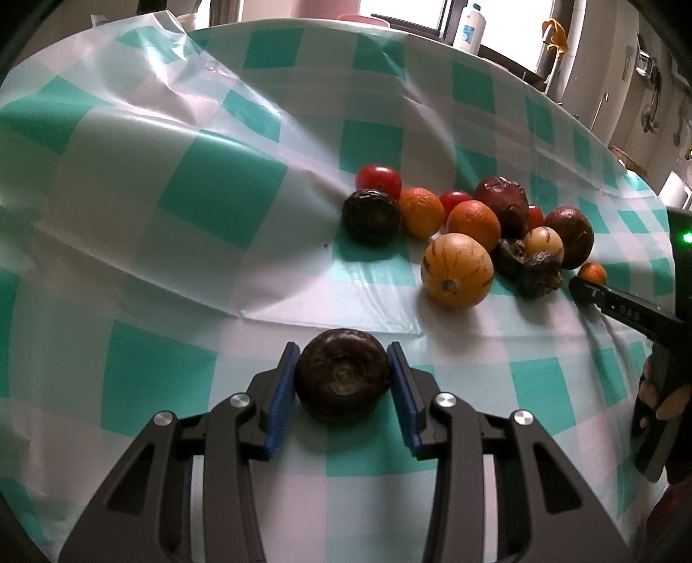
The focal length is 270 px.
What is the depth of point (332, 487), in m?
0.091
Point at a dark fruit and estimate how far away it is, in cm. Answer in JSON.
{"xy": [341, 381], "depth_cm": 9.9}
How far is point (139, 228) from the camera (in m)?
0.090
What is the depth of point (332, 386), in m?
0.097
